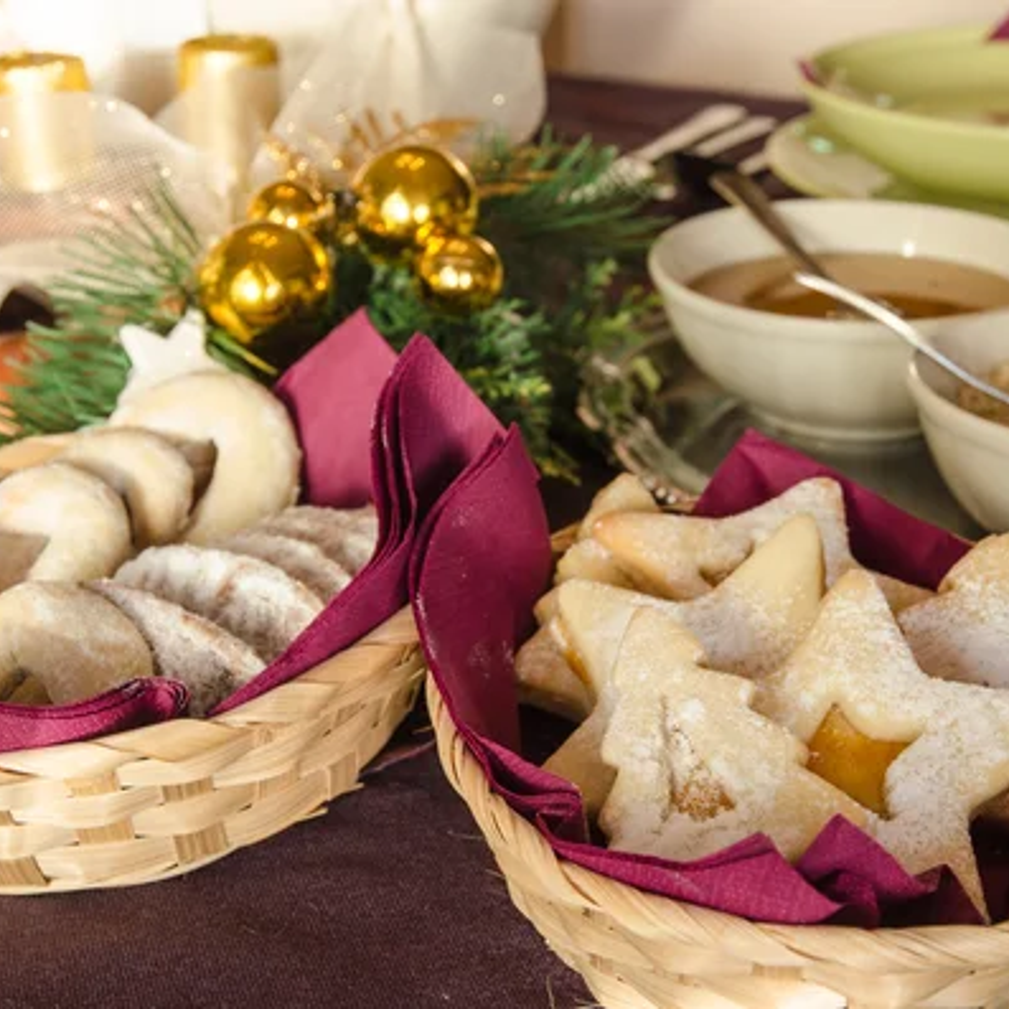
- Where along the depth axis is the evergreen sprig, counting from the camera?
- approx. 84.8 cm
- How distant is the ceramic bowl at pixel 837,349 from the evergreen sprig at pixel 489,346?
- approx. 13.4 cm
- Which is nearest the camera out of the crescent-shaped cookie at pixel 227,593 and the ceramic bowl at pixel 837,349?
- the crescent-shaped cookie
